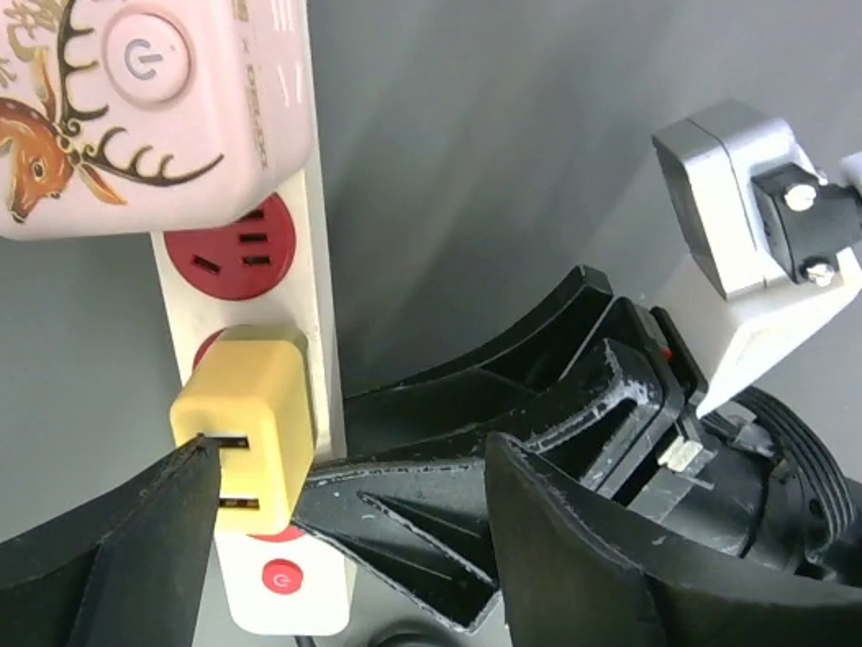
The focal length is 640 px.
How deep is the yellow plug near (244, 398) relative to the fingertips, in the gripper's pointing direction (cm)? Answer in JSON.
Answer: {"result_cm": 0.9}
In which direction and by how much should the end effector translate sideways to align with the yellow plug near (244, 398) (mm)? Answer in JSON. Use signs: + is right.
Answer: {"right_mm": -24}
